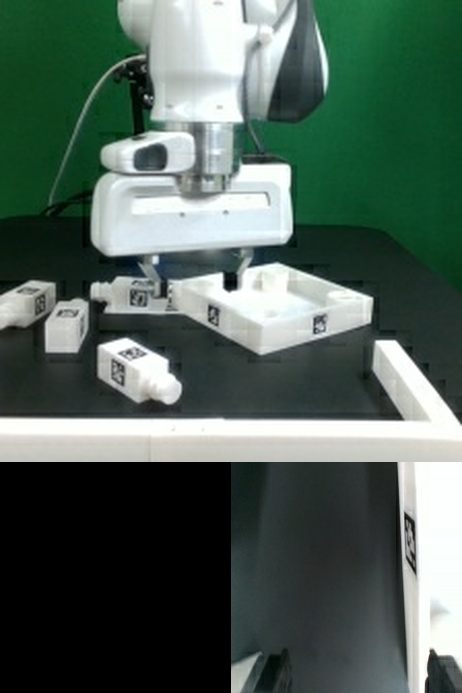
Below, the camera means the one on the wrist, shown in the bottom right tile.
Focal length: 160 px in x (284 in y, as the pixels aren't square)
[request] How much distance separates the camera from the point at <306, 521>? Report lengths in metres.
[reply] 0.122
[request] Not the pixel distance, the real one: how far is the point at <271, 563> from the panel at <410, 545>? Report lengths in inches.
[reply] 4.1
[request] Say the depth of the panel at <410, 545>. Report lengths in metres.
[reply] 0.110
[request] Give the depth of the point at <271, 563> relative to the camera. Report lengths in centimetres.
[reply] 12.9
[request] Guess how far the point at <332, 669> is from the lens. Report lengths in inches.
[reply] 5.9
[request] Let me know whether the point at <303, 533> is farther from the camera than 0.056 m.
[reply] yes
